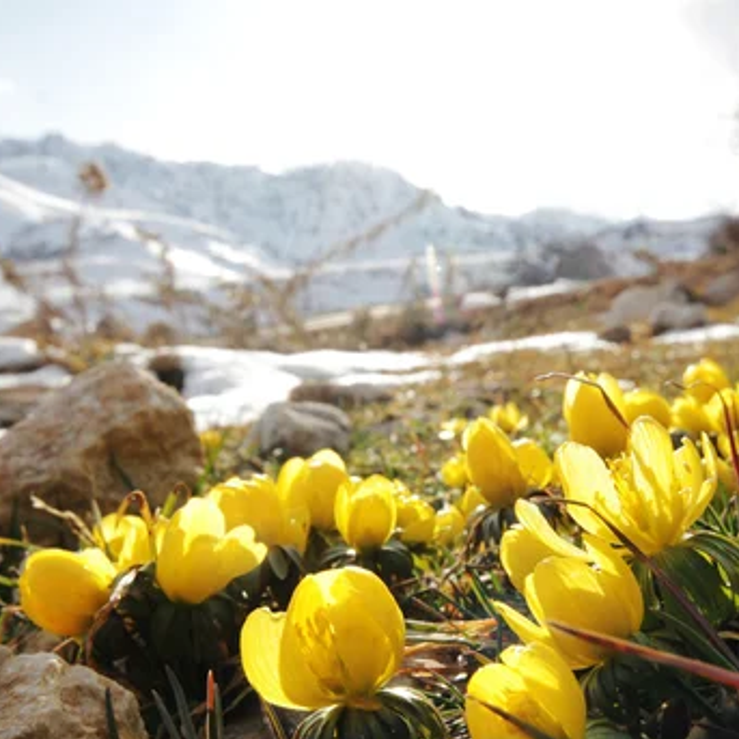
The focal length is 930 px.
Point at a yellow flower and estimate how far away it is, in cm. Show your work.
Location: (567, 587)
Endpoints: (507, 531), (628, 636)
Size in the image = √((628 − 507)² + (636 − 531)²) = 160 px
True size ≈ 2.7 cm
Depth = focal length × true size / size in the image = 930 × 2.7 / 160 = 15.7 cm
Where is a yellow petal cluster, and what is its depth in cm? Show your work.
Location: (326, 643)
Endpoints: (246, 675), (399, 610)
Size in the image = √((399 − 246)² + (675 − 610)²) = 166 px
True size ≈ 2.8 cm
Depth = focal length × true size / size in the image = 930 × 2.8 / 166 = 15.7 cm
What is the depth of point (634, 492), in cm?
16.9
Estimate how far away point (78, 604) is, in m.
0.220
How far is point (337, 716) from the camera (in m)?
0.161
